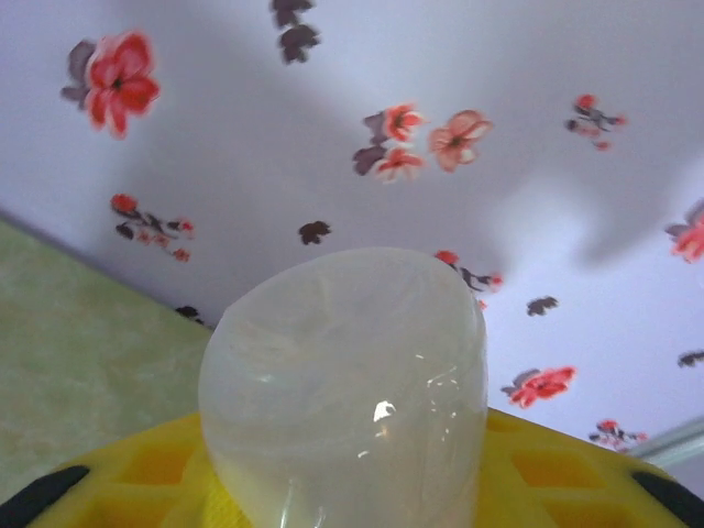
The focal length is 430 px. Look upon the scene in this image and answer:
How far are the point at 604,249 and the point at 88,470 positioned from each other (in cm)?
60.6

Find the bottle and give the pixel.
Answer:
(345, 385)

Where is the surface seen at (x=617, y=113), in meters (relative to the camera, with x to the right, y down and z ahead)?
(0.279, -0.157, 0.450)

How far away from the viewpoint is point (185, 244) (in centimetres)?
56.2

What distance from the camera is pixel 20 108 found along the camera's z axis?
0.464 m

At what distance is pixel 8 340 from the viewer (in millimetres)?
448

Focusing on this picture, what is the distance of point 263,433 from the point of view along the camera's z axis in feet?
0.245

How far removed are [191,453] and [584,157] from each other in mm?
520

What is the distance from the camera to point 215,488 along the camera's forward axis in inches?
2.37

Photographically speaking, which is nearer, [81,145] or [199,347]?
[81,145]

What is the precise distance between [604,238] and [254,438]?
22.63 inches

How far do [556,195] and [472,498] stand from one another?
0.514 metres

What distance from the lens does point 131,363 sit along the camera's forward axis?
517 millimetres

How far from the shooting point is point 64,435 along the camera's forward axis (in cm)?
42.7

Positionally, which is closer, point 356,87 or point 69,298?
point 356,87

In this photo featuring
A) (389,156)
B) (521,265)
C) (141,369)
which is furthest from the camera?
(521,265)

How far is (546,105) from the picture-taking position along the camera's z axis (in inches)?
17.63

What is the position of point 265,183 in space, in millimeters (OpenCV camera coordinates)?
(-102, -95, 508)
